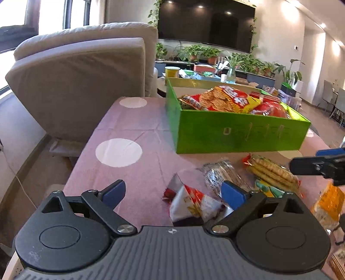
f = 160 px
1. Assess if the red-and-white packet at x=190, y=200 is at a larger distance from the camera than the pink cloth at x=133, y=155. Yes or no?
no
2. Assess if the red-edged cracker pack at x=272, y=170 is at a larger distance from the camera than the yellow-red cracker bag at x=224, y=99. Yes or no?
no
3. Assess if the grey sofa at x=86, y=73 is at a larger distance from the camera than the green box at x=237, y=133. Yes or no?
yes
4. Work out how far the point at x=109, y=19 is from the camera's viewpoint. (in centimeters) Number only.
164.4
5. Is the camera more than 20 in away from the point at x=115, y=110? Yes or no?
no
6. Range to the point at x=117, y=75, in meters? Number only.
0.436
